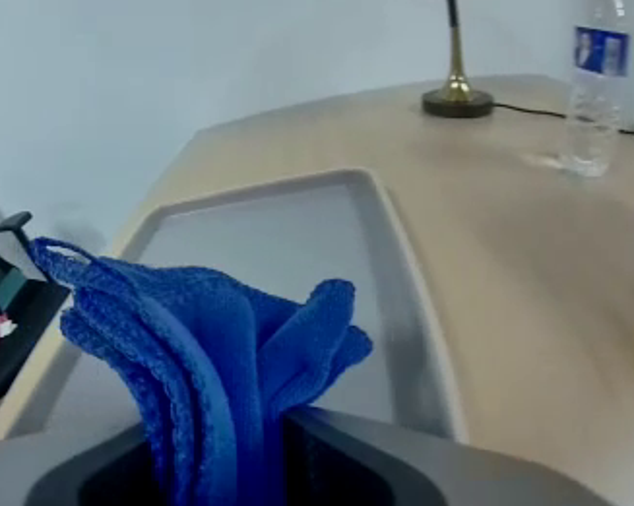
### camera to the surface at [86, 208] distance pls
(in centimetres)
85.4 centimetres.

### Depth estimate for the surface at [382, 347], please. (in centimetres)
16.6 centimetres.

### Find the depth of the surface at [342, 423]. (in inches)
3.2 inches.

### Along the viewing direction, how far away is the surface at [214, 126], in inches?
28.4 inches.

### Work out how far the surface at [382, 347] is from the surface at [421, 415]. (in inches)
1.8 inches.

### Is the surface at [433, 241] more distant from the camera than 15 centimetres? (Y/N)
Y.

